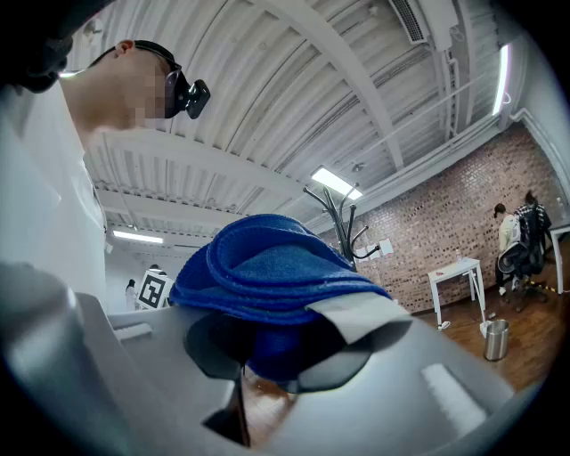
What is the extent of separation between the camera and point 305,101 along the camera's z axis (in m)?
1.093

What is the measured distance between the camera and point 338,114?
4.080 ft

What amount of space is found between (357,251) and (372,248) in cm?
33.3

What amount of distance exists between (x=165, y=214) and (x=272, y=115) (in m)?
2.438

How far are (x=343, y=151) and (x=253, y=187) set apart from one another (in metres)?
1.567

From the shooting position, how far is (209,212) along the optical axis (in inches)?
102.61

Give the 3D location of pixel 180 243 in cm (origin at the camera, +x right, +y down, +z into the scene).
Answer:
(-314.6, 61.6, 353.1)

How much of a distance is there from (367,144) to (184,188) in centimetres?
298.7

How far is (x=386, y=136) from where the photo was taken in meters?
1.164

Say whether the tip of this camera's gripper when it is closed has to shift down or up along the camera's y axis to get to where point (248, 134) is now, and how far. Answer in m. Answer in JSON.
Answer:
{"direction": "up", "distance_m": 1.087}

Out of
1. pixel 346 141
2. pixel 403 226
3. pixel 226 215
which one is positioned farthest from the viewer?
pixel 226 215

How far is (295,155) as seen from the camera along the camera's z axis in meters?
1.770

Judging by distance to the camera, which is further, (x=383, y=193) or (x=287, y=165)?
(x=383, y=193)

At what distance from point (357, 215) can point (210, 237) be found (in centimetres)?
432.6

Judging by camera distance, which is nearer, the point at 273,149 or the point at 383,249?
the point at 273,149

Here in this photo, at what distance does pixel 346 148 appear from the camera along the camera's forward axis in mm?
1726

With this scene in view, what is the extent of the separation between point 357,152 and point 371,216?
1348 mm

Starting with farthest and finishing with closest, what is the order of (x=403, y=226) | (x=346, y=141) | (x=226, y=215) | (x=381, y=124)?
(x=226, y=215), (x=403, y=226), (x=346, y=141), (x=381, y=124)

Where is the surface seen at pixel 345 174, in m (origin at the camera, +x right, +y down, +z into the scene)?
(1.145, -0.911, 2.264)

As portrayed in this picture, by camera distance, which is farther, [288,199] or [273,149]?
[288,199]

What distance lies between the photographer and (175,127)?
1034mm

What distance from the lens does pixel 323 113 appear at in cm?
123.3

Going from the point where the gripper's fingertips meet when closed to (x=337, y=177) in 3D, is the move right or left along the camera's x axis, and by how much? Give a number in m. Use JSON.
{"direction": "right", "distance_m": 0.653}

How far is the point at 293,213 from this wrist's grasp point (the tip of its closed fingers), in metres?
3.358

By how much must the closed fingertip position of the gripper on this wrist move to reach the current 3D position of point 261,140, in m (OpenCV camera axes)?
(-0.253, -1.064, 1.364)

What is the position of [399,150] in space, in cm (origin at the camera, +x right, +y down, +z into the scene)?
(168.0, -106.1, 143.1)

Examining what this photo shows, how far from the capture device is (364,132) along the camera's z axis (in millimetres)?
1470
